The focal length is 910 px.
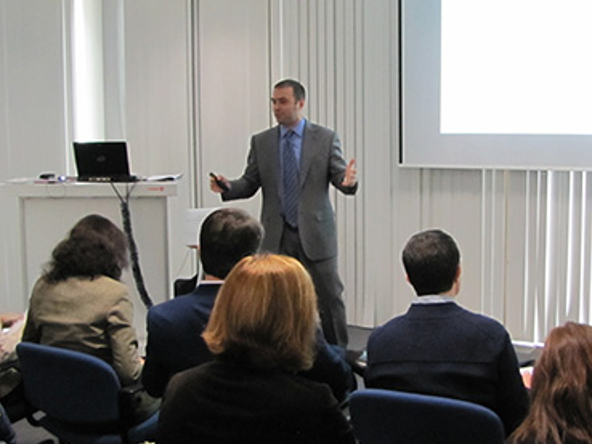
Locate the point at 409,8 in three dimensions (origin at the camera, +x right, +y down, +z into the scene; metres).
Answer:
(0.79, -1.48, 6.30)

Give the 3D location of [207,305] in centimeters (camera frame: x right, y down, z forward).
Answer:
(-28, 27, 299)

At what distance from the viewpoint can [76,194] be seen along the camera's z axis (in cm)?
568

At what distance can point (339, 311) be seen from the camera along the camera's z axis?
560cm

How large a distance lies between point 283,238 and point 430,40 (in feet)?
5.96

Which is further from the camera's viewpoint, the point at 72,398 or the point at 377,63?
the point at 377,63

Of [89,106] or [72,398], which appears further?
[89,106]

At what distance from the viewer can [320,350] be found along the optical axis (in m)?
2.82

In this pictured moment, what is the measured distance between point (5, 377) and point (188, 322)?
3.66ft

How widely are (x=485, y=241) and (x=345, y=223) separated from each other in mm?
1069

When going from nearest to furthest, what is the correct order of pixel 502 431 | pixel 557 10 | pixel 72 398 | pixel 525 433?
pixel 525 433 < pixel 502 431 < pixel 72 398 < pixel 557 10

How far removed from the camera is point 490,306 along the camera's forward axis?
6443mm

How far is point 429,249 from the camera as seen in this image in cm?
298

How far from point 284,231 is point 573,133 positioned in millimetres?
2016

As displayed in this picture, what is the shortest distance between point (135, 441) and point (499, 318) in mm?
3651

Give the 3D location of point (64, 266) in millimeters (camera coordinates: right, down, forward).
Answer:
(-881, 173, 3561)

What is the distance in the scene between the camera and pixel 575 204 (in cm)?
604

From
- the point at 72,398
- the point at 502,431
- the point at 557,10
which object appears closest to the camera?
the point at 502,431

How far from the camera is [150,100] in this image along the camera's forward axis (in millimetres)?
7584

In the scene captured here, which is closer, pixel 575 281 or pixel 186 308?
pixel 186 308

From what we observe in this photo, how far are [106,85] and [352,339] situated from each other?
10.4 feet

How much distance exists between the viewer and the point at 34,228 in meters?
5.80

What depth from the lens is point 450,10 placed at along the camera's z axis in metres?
6.19
